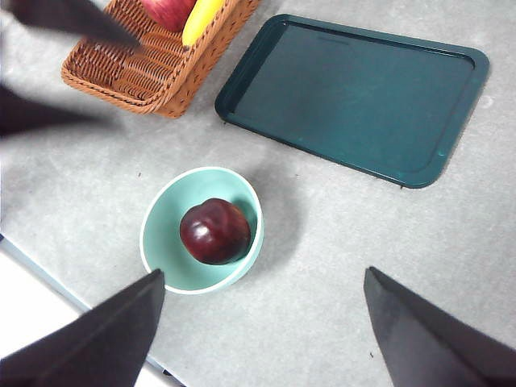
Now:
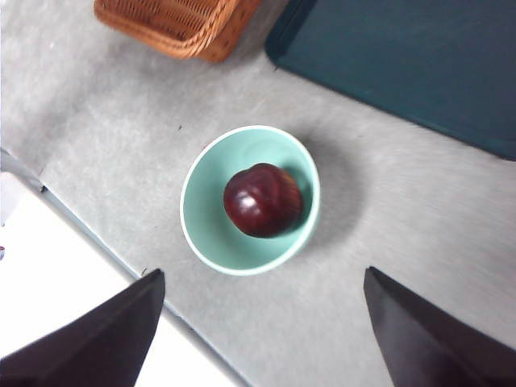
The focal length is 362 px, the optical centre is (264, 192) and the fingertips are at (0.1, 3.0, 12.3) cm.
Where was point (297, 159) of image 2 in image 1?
[244, 194]
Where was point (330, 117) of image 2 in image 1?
[272, 160]
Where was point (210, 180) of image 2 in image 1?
[167, 216]
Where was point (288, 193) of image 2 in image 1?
[236, 222]
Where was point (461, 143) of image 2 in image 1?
[374, 176]
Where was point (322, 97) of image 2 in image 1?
[264, 145]
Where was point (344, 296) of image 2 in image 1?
[288, 310]
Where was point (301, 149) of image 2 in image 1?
[248, 186]
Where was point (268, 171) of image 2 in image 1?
[219, 203]
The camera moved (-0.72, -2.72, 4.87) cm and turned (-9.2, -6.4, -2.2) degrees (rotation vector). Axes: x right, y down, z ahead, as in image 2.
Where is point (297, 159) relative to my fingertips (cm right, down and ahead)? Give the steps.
In image 1: (244, 194)
Lens distortion: small
Corrected for the turn = (244, 194) rotated by (9.2, 6.4, 2.2) degrees = (286, 135)
Disparity in y = 135 − 159 = -24 px
Pixels from centre = 135 − 192 = -57 px
Depth = (focal length × move down − pixels from centre × move ahead) ÷ disparity = (362 × (-2.72) − (-57) × 4.87) ÷ (-24) = (-984.64 − (-277.59)) ÷ (-24) = -707.05 ÷ (-24) = 29.5 cm
Right of the camera = (x − centre x) × depth ÷ focal length = (297 − 264) × 29.5 ÷ 362 = 2.7 cm
Down from the camera = (y − centre y) × depth ÷ focal length = (159 − 192) × 29.5 ÷ 362 = -2.7 cm
Offset = (right, down, depth) − fingertips = (2.7, -2.7, 29.5) − (0.1, 3.0, 12.3) = (2.6, -5.7, 17.2) cm
Between the fingers? no
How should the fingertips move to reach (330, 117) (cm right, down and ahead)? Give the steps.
In image 1: (272, 160)
Lens distortion: small
Corrected for the turn = (272, 160) rotated by (9.2, 6.4, 2.2) degrees = (316, 101)
Disparity in y = 101 − 117 = -16 px
Pixels from centre = 101 − 192 = -91 px
Depth = (focal length × move down − pixels from centre × move ahead) ÷ disparity = (362 × (-2.72) − (-91) × 4.87) ÷ (-16) = (-984.64 − (-443.17)) ÷ (-16) = -541.47 ÷ (-16) = 33.8 cm
Right of the camera = (x − centre x) × depth ÷ focal length = (330 − 264) × 33.8 ÷ 362 = 6.2 cm
Down from the camera = (y − centre y) × depth ÷ focal length = (117 − 192) × 33.8 ÷ 362 = -7.0 cm
Offset = (right, down, depth) − fingertips = (6.2, -7.0, 33.8) − (0.1, 3.0, 12.3) = (6.1, -10.0, 21.5) cm
Between the fingers? no
